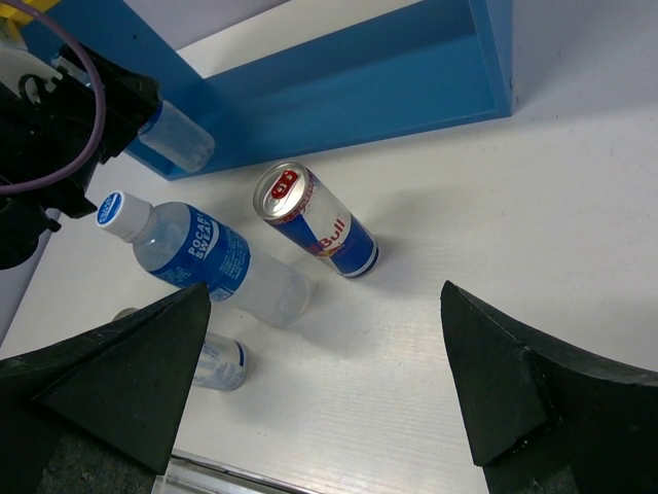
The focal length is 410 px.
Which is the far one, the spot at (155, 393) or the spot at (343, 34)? The spot at (343, 34)
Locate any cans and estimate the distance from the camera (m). (211, 360), 0.378 m
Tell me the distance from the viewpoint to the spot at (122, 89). 0.415 m
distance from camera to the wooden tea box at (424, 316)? I can't see the wooden tea box here.
